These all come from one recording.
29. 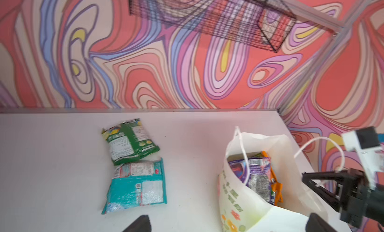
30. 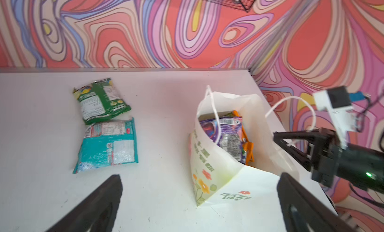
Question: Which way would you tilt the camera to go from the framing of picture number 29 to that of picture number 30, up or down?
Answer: Down

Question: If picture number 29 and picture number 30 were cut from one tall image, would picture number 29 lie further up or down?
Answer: Up

